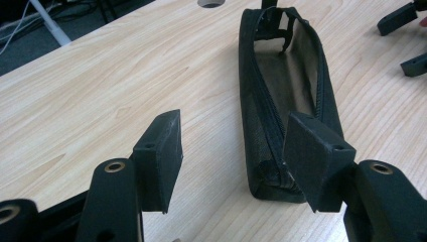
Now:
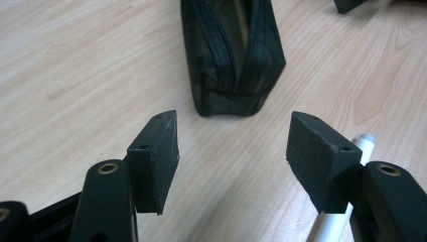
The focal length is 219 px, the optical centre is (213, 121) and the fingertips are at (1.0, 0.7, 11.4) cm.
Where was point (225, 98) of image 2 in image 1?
[282, 192]
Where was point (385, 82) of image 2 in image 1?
out of view
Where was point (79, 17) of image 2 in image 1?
[142, 79]
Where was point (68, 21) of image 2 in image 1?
[134, 84]
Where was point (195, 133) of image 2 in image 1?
[248, 217]
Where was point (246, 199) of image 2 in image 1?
out of view
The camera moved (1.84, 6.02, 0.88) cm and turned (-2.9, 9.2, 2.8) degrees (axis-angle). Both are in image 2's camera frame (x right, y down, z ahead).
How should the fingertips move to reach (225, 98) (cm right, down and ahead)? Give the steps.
Same point in image 1: (282, 192)
Lens distortion: small
Without the rotation = (282, 192) rotated by (2.9, -9.2, -2.8) degrees = (247, 175)
Parallax in y = 175 - 98 = 77 px
Pixels from centre = 175 - 121 = 54 px
Depth = (focal length * move down - pixels from centre * move ahead) / parallax = (219 * 6.02 - 54 * 0.88) / 77 = (1318.38 - 47.52) / 77 = 1270.86 / 77 = 16.5 cm
Right of the camera = (x - centre x) * depth / focal length = (225 - 213) * 16.5 / 219 = 0.9 cm
Down from the camera = (y - centre y) * depth / focal length = (98 - 121) * 16.5 / 219 = -1.7 cm
From the fingertips = (right, down, depth) - fingertips = (0.9, -1.7, 16.5) - (1.0, 0.7, 11.4) = (-0.1, -2.4, 5.1) cm
Is that point where the fingertips would close? no
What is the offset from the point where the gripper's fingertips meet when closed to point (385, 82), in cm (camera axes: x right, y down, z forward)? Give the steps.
Same point in image 1: out of view, so can't triangulate
Depth ~ 21.9 cm
Right of the camera = (x - centre x) * depth / focal length = (385 - 213) * 21.9 / 219 = 17.2 cm
Down from the camera = (y - centre y) * depth / focal length = (82 - 121) * 21.9 / 219 = -3.9 cm
From the fingertips = (right, down, depth) - fingertips = (17.2, -3.9, 21.9) - (1.0, 0.7, 11.4) = (16.2, -4.6, 10.5) cm
Is that point where the fingertips would close? no
